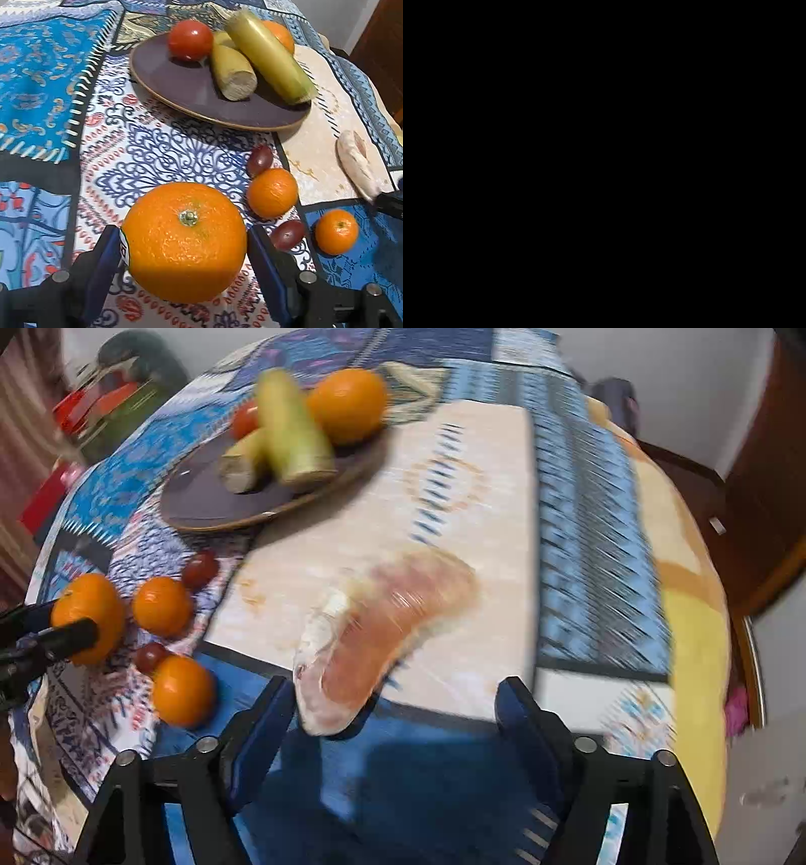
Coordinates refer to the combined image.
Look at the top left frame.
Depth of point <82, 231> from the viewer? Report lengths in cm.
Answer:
The camera is 13.8 cm from point <82, 231>.
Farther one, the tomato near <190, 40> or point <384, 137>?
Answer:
Point <384, 137> lies farther out.
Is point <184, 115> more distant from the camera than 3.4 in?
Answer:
yes
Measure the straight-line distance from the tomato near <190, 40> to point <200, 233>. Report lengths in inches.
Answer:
Around 8.0 in.
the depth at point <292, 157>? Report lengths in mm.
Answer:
The camera is 209 mm from point <292, 157>.
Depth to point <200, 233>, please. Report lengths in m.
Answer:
The camera is 0.096 m from point <200, 233>.
